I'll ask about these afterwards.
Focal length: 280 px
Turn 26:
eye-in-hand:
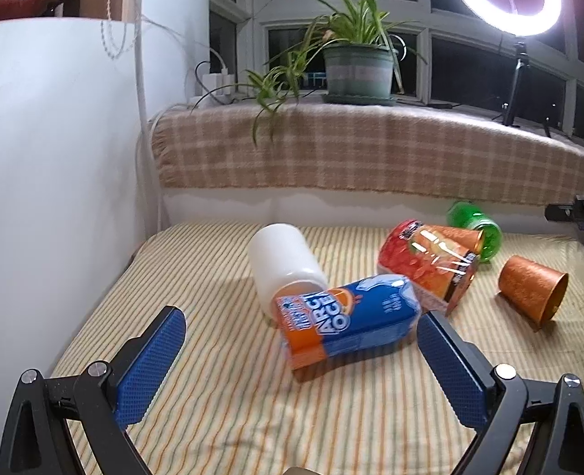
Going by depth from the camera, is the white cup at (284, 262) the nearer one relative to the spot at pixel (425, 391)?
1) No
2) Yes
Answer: 1
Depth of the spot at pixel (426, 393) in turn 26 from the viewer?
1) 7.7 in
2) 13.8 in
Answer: 1
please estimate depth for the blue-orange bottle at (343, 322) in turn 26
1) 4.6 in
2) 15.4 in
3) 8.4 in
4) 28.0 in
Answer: 3
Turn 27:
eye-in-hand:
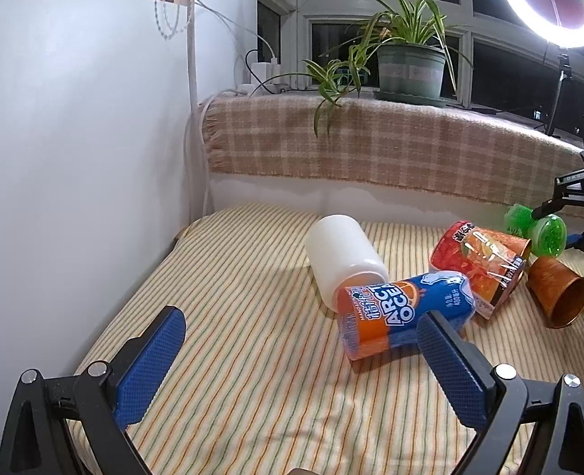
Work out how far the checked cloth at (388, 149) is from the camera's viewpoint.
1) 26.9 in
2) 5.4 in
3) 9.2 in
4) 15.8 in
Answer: 4
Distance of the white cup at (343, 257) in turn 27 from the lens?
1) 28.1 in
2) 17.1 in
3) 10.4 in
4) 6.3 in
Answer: 3
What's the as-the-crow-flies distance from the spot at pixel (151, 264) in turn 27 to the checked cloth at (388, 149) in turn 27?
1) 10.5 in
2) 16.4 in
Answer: 2
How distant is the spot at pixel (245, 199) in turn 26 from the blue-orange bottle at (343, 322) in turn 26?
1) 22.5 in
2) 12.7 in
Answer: 2
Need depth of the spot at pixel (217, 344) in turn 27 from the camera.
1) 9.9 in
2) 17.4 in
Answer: 1
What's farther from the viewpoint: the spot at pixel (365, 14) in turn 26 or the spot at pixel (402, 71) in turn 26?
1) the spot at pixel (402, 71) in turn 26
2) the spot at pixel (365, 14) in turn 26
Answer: 1
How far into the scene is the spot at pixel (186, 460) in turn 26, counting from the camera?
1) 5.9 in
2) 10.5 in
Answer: 1
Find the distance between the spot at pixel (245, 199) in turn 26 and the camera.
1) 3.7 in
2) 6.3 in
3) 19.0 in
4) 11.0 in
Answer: 3
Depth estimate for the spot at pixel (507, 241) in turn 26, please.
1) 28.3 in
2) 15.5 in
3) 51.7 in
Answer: 2
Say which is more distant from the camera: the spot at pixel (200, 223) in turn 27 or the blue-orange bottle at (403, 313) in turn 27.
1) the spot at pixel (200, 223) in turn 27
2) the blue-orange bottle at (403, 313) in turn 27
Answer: 1
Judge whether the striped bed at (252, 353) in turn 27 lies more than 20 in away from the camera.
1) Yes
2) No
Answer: 2
